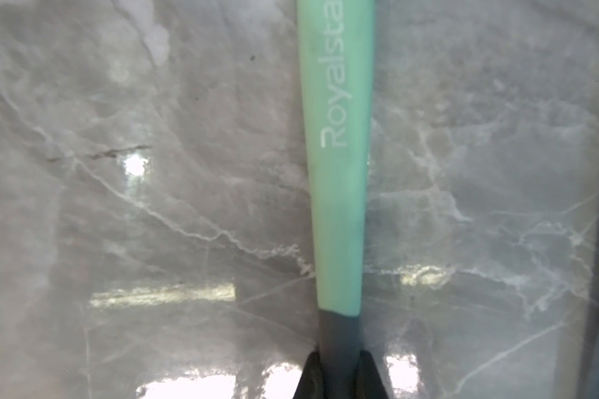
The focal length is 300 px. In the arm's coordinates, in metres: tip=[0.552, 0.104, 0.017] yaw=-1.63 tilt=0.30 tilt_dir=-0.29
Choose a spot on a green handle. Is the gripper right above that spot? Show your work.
Green handle: pixel (336, 3)
Spot straight below the gripper: (342, 367)
Gap right in the image ≈ -0.003 m
Gap up in the image ≈ 0.095 m
Image right, in the arm's axes = (cos(yaw), sin(yaw)) = (cos(-1.63), sin(-1.63)) = (-0.059, -0.998)
Image up, in the arm's axes = (-sin(yaw), cos(yaw)) = (0.998, -0.059)
Move = gap right · image right + gap up · image up = -0.003 · (-0.059, -0.998) + 0.095 · (0.998, -0.059) = (0.095, -0.003) m
Target = tip + move = (0.552, 0.104) + (0.095, -0.003) = (0.647, 0.101) m
Distance to move = √(0.095² + (-0.003)²) = 0.095 m
Lined up (within 0.02 m)? 0.095 ≥ 0.02, so no
